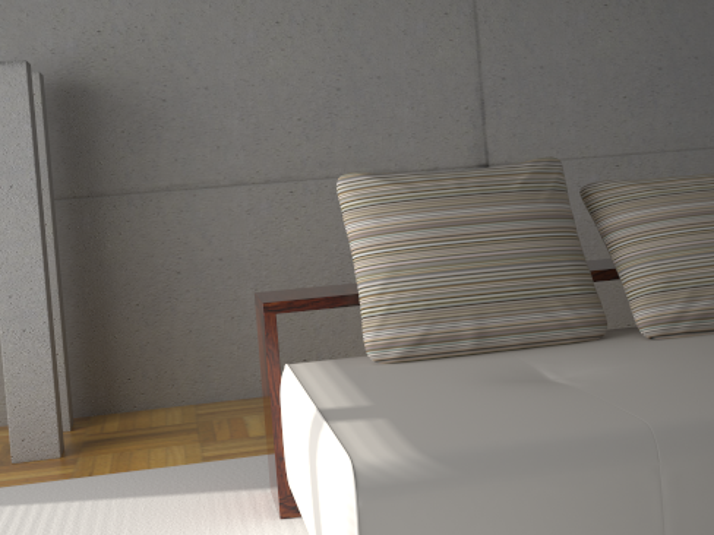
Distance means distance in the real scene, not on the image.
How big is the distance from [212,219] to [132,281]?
0.50m

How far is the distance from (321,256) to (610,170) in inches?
64.3

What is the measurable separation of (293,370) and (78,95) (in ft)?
9.60

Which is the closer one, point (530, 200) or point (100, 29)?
point (530, 200)

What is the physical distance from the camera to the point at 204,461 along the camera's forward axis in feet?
17.4

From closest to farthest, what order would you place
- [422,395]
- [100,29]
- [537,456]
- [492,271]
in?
[537,456] → [422,395] → [492,271] → [100,29]

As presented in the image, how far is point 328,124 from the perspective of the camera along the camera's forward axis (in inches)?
262

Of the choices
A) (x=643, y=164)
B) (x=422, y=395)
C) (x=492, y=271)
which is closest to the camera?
(x=422, y=395)

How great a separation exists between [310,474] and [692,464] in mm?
1024

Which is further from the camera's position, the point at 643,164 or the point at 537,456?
the point at 643,164

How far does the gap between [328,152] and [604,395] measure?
12.0 feet

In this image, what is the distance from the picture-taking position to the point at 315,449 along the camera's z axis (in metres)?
3.25

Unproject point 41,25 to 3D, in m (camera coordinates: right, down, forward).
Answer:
(-1.54, -1.19, 6.43)

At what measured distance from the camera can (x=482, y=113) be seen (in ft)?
22.2

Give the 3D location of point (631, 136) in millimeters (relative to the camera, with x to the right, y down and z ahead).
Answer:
(1486, -709, 6900)

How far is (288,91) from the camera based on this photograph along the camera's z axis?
21.7ft

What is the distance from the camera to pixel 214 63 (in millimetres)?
6556

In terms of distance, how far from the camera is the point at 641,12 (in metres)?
6.86

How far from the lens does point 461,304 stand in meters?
4.03

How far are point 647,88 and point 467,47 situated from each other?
40.4 inches

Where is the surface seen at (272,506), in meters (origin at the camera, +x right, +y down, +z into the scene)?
(-0.28, 0.81, 4.50)

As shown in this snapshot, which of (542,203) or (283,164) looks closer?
(542,203)

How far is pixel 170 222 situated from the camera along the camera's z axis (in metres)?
6.58
